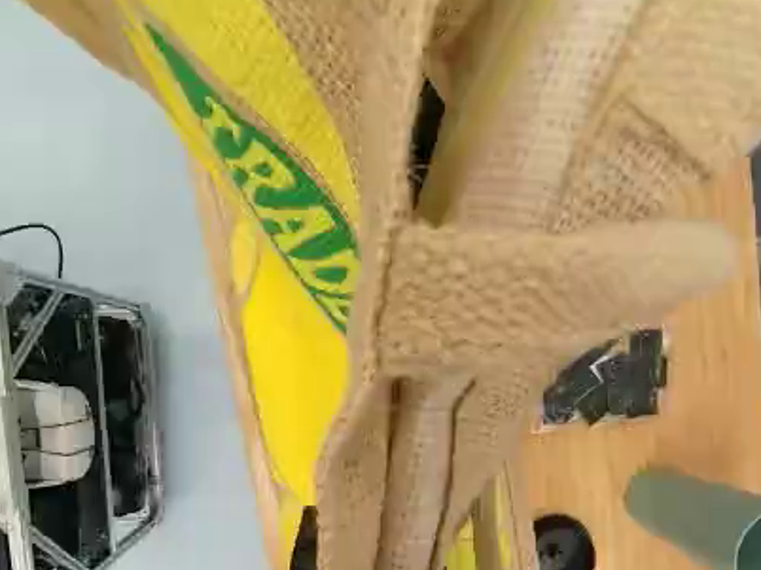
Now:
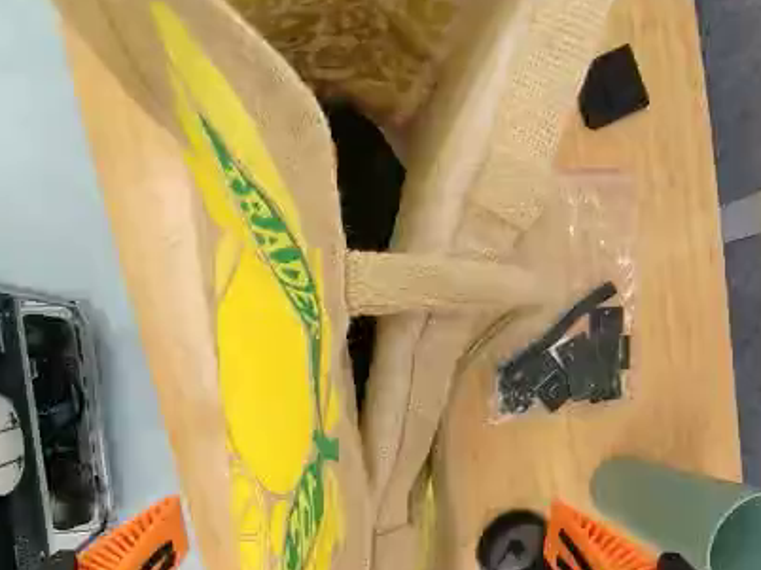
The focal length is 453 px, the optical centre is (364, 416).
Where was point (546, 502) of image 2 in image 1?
[582, 508]
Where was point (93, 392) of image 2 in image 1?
[150, 390]
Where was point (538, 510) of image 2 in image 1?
[574, 515]
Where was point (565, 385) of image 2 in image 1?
[603, 400]
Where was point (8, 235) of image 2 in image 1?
[80, 242]
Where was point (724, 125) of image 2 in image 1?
out of view
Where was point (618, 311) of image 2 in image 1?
[657, 333]
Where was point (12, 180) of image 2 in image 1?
[86, 192]
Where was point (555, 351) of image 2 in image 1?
[596, 368]
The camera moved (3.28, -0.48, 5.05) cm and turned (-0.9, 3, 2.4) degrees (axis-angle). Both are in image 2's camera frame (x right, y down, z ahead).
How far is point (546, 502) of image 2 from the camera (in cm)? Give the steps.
Match in image 1: (582, 508)
Lens distortion: small
Without the rotation = (582, 508) rotated by (0.9, -3, -2.4) degrees = (556, 490)
Parallax in y = 490 - 502 = -12 px
Pixels from centre = 490 - 416 = 74 px
Depth = (focal length * move down - pixels from centre * move ahead) / parallax = (453 * (-0.48) - 74 * 5.05) / (-12) = (-217.44 - 373.7) / (-12) = -591.14 / (-12) = 49.3 cm
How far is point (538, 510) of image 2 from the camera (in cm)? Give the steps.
Match in image 1: (574, 515)
Lens distortion: small
Without the rotation = (574, 515) rotated by (0.9, -3, -2.4) degrees = (549, 497)
Parallax in y = 497 - 510 = -13 px
Pixels from centre = 497 - 416 = 81 px
Depth = (focal length * move down - pixels from centre * move ahead) / parallax = (453 * (-0.48) - 81 * 5.05) / (-13) = (-217.44 - 409.05) / (-13) = -626.49 / (-13) = 48.2 cm
